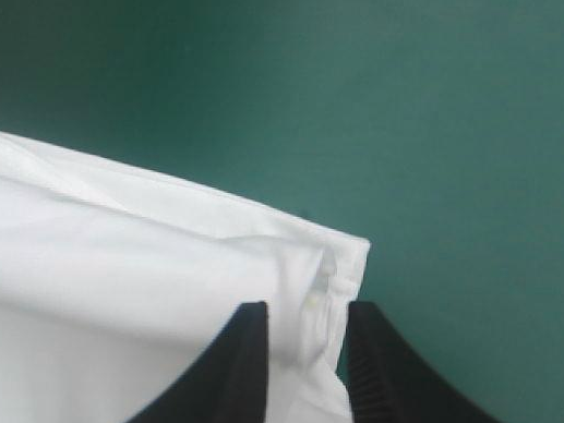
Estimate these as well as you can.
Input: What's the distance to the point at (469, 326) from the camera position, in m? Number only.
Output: 0.204
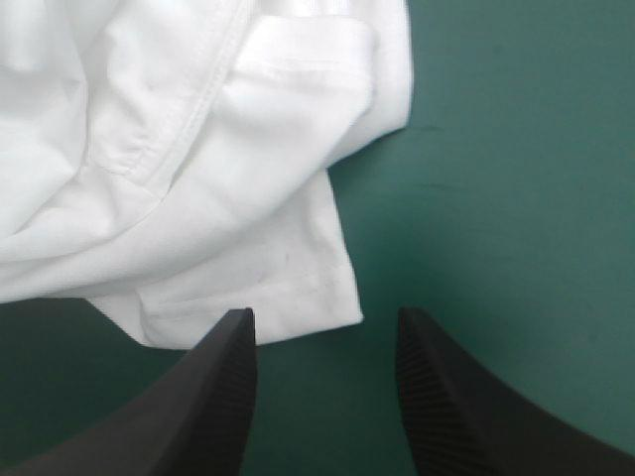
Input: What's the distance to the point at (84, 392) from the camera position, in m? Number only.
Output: 0.200
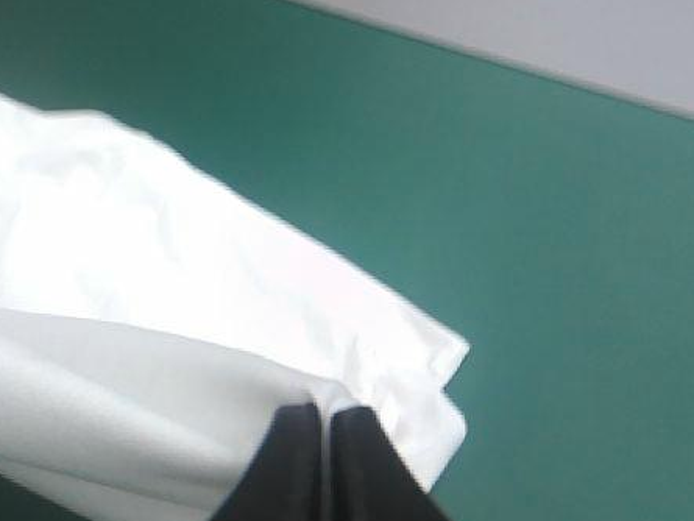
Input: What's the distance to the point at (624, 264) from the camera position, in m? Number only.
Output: 0.395
